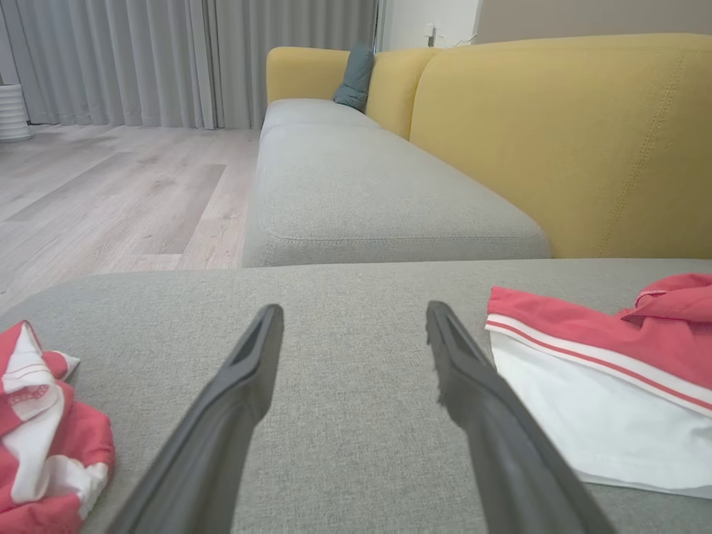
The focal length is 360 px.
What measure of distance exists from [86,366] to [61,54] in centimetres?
390.2

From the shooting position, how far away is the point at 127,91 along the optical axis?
3.12 metres

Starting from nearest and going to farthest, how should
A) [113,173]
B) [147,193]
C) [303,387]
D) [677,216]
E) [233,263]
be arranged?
[303,387] → [677,216] → [233,263] → [147,193] → [113,173]

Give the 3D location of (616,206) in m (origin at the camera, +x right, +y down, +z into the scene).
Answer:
(0.444, -0.103, 0.616)

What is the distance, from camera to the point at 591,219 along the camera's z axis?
2.138ft

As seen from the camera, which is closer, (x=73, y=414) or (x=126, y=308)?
(x=73, y=414)

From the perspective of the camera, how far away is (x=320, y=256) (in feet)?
1.89

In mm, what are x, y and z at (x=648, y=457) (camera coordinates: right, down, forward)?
(177, 115, 208)

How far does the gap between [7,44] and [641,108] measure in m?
4.21

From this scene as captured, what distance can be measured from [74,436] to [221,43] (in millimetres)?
3687

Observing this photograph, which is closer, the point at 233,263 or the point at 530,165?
the point at 530,165

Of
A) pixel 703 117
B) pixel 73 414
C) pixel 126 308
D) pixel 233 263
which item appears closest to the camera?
pixel 73 414

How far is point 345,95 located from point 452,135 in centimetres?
133.1

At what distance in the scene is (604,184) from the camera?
62.3 cm

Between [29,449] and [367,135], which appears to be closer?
[29,449]

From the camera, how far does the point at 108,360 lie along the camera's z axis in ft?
0.86

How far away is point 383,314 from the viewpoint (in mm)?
328

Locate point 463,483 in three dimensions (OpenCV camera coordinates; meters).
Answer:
(0.059, 0.120, 0.194)

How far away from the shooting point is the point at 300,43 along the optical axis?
3235mm

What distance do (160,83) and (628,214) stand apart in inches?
142.75

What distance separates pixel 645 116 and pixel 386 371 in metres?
0.61

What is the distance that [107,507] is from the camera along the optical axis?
17.2 cm

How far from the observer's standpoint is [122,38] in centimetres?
294.4
